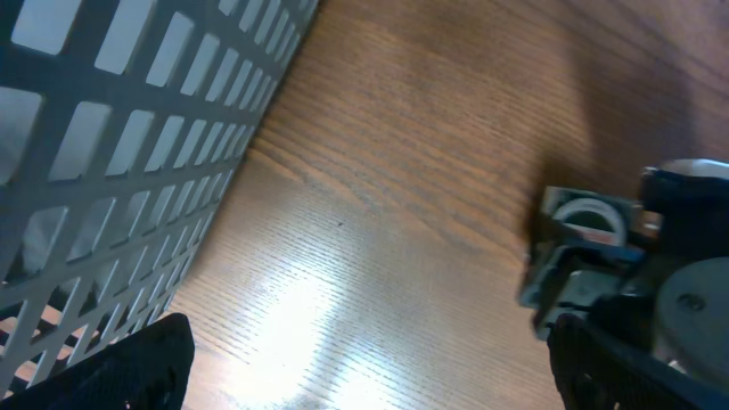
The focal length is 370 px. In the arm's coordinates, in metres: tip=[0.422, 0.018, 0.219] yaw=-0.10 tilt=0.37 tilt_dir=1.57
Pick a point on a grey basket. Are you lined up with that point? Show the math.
Grey basket: pixel (140, 79)
Going straight down, the gripper lands at: (376, 221)
Gap right in the picture ≈ -0.077 m
Gap up in the picture ≈ 0.073 m
Picture right, in the arm's axes = (cos(yaw), sin(yaw)) = (cos(-0.10), sin(-0.10)) = (0.995, -0.100)
Picture up, in the arm's axes = (-sin(yaw), cos(yaw)) = (0.100, 0.995)
Move = gap right × picture right + gap up × picture up = -0.077 × (0.995, -0.100) + 0.073 × (0.100, 0.995) = (-0.069, 0.080) m
Goal = tip + move = (0.422, 0.018) + (-0.069, 0.080) = (0.353, 0.098) m
Distance to move = √((-0.069)² + 0.080²) = 0.106 m
Lined up (within 0.02 m)? 0.106 ≥ 0.02, so no
